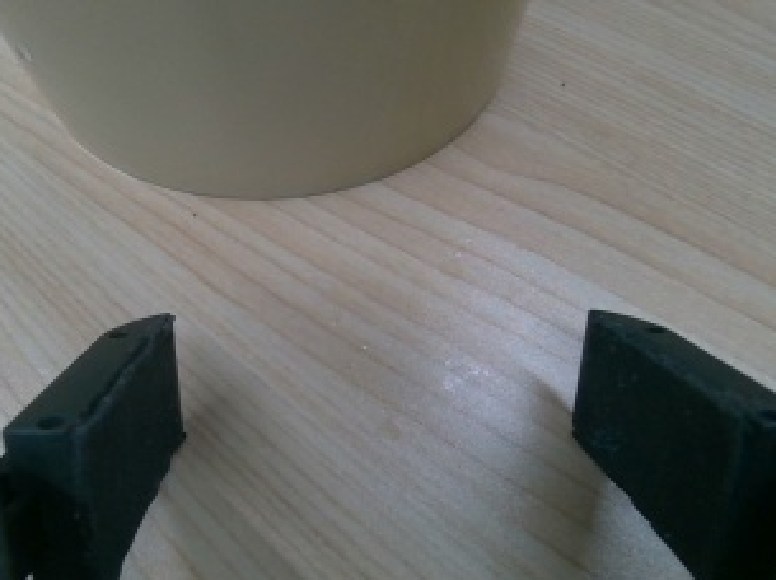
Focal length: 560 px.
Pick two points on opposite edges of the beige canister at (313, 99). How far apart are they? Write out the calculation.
Actual size ≈ 10.5 cm
Edge pixels: (49, 99), (489, 99)
Size in pixels = 489 − 49 = 440 px
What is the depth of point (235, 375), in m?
0.110
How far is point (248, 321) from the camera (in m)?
0.116
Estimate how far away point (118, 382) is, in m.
0.067
